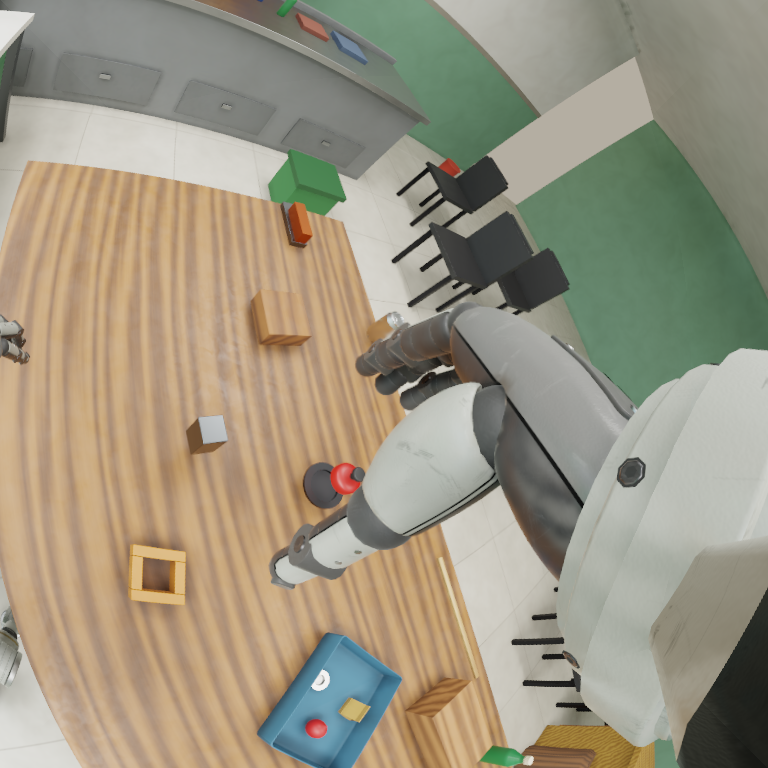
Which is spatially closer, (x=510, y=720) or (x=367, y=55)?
(x=510, y=720)

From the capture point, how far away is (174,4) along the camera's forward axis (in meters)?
1.14

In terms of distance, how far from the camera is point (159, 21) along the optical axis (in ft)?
3.95

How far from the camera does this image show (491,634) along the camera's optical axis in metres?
2.15

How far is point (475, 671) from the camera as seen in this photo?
98.2 cm

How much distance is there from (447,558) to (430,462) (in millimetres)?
1172

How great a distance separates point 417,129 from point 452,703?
18.909ft

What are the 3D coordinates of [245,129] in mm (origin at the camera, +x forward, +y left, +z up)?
(2209, 963, 1770)

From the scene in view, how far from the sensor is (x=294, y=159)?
207.7 cm

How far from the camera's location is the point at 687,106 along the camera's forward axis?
3.21m

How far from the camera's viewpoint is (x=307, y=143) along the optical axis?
2533 millimetres

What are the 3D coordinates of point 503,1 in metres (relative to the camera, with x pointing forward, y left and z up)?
(2.694, -1.317, 4.214)

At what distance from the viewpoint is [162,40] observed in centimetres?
132.7

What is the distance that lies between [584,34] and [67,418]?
241.37 inches

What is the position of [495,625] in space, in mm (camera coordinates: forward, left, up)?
(2213, -749, -1621)

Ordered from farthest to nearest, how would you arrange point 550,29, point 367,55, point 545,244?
point 545,244 → point 550,29 → point 367,55

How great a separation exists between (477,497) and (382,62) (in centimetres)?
377.8

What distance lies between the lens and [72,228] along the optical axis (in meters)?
0.66

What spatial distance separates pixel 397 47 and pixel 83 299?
4.44m

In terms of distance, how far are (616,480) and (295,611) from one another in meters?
0.87

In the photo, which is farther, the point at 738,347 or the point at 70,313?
the point at 738,347

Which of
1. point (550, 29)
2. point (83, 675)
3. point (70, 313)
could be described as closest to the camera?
point (83, 675)

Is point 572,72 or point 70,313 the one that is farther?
point 572,72
